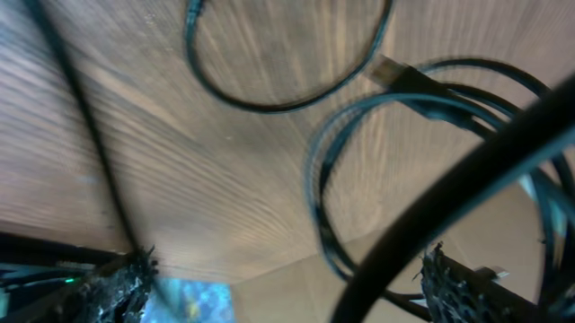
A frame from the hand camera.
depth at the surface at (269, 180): 331 mm.
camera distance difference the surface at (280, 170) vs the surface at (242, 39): 150 mm.
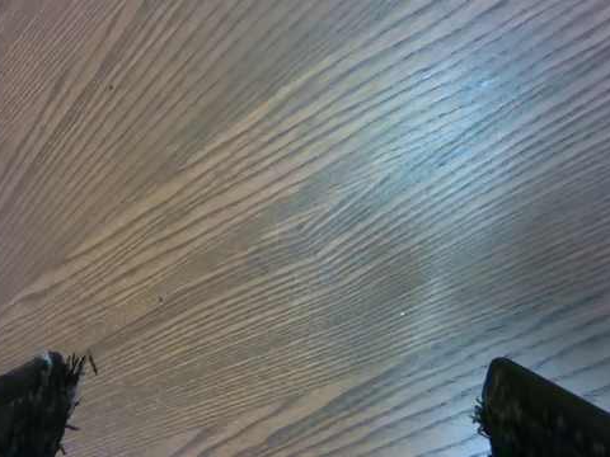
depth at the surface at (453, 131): 203 mm.
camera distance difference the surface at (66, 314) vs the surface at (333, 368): 89 mm.
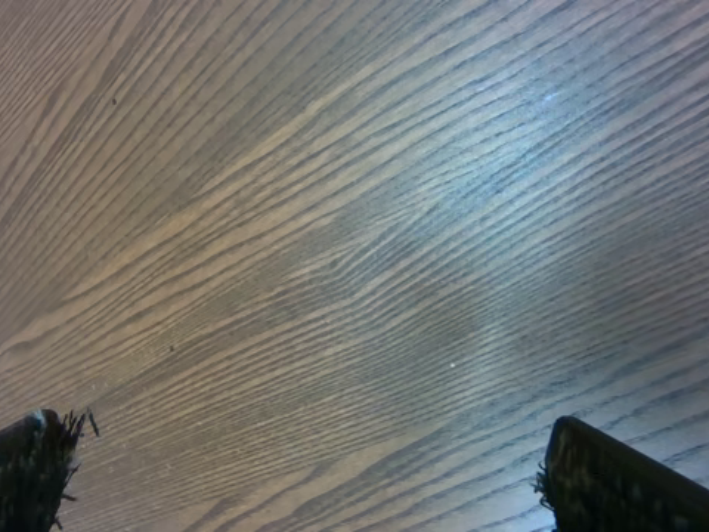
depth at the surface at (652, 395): 197 mm.
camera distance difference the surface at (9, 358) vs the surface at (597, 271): 148 mm.
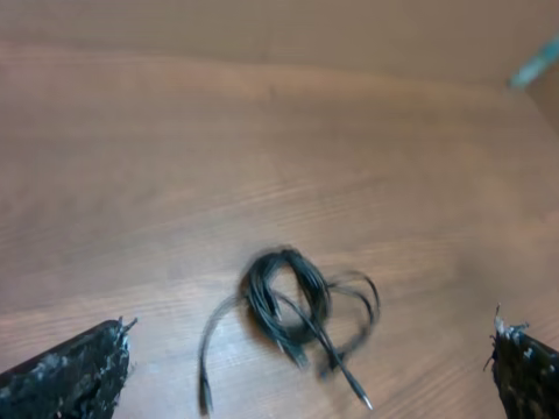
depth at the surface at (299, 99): 646 mm.
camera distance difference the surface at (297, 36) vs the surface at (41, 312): 269 mm.
